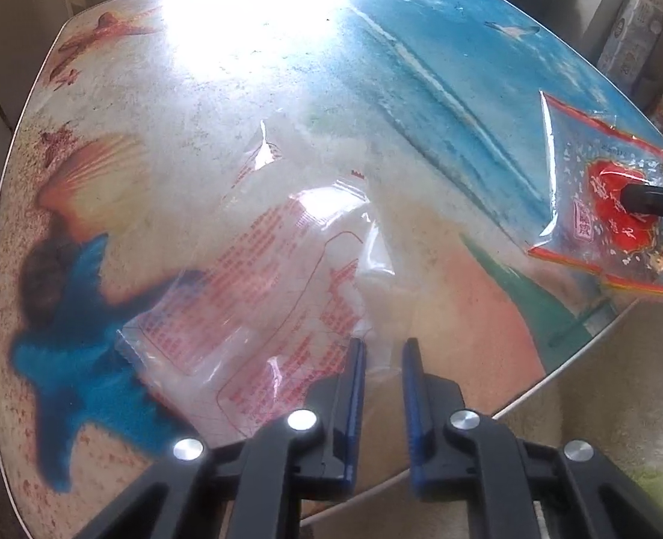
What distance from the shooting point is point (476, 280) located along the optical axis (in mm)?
169

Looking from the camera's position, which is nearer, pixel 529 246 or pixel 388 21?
pixel 529 246

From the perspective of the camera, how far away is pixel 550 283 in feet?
0.56

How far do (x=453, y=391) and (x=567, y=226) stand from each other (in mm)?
142

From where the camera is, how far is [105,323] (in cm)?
14.7

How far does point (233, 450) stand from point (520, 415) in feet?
0.43

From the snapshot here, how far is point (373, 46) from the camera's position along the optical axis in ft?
0.87

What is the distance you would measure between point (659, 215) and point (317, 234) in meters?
0.20

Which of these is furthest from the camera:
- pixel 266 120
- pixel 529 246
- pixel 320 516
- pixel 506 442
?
pixel 266 120

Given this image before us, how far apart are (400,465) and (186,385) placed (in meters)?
0.09

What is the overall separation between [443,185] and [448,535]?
180 mm

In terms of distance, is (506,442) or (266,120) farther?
(266,120)

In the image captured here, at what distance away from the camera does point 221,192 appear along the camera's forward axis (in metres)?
0.18

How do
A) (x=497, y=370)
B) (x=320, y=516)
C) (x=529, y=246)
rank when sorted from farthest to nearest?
1. (x=529, y=246)
2. (x=497, y=370)
3. (x=320, y=516)

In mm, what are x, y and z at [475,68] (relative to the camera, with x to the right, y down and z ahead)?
(117, -171, 264)

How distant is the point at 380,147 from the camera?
20.7cm

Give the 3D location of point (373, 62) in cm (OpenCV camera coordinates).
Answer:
(2.8, -15.8, 25.3)

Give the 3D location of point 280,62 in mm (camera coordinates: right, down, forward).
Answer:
(-43, -153, 246)

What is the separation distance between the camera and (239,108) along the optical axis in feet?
0.71

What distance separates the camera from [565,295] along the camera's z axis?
16.7 cm

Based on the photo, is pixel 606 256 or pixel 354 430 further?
pixel 606 256

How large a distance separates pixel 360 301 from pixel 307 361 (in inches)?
1.24

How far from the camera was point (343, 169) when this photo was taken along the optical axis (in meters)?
0.20
